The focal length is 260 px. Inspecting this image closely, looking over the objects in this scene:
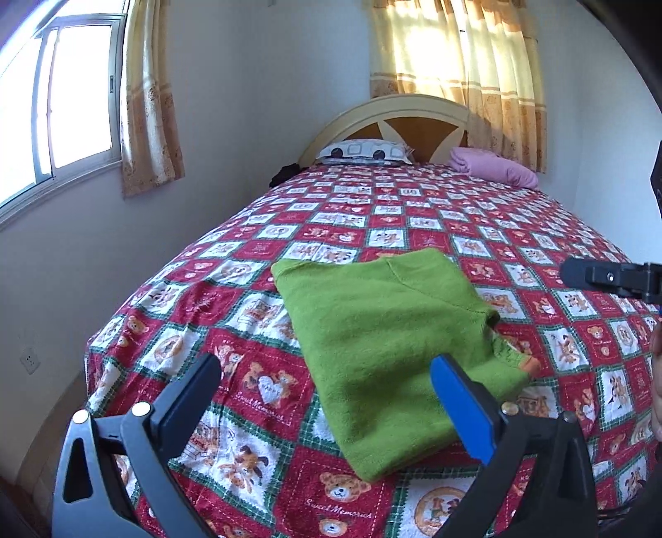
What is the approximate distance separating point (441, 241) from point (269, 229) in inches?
14.52

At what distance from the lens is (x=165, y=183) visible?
3.726ft

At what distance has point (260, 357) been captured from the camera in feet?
0.82

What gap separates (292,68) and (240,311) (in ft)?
6.62

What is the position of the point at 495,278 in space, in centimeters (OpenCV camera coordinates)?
(27.7, -0.5, 33.9)

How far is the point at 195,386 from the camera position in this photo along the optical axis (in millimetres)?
79

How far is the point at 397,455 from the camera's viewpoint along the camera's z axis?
12.7 centimetres

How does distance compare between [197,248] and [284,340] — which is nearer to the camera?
[284,340]

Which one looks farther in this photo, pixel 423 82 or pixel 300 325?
pixel 423 82

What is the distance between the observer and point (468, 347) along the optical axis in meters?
0.19

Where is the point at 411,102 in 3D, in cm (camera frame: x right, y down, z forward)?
(59.4, -120.8, 132.2)

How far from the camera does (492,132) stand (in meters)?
1.23

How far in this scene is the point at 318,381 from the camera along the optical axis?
0.19 meters

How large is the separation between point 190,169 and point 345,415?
161.6cm

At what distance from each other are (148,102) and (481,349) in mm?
1465

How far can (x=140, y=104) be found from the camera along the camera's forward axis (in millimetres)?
752

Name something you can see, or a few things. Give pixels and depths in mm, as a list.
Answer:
- patterned pillow (364, 151): 1323 mm
- pink pillow (492, 165): 1049 mm
- headboard (413, 120): 1382 mm
- green knitted sweater (384, 331): 214 mm

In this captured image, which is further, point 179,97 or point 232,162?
point 232,162
